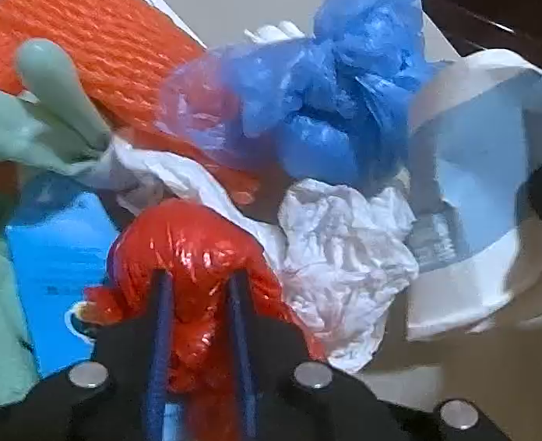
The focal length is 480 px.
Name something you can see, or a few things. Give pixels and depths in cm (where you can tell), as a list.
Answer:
- crumpled blue plastic bag (337, 79): 13.8 cm
- flat blue booklet (57, 273): 14.9 cm
- orange foam net sleeve (72, 23)
- crumpled red plastic bag (188, 273): 11.7 cm

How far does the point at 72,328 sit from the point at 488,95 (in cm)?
14.3

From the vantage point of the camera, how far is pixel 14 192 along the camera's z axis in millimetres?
164

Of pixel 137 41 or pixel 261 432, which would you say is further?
pixel 137 41

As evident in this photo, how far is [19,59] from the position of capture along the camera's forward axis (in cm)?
12.3

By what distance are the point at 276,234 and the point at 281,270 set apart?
0.046ft

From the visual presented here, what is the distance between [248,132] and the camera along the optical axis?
0.488 feet

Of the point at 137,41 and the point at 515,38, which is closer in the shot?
the point at 137,41

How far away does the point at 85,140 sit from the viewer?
0.158 m

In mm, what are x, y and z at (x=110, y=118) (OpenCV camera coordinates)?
(-59, -37, 168)

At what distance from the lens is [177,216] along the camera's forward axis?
4.98 inches

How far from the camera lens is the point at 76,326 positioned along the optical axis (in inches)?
5.35

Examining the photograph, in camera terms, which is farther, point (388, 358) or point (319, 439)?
point (388, 358)

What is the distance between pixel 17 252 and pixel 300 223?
0.315 feet

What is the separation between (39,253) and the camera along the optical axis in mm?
151

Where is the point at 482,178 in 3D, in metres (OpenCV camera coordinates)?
(0.064, -0.011, 0.135)

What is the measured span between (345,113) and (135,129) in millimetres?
76

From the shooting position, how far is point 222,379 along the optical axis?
0.118m
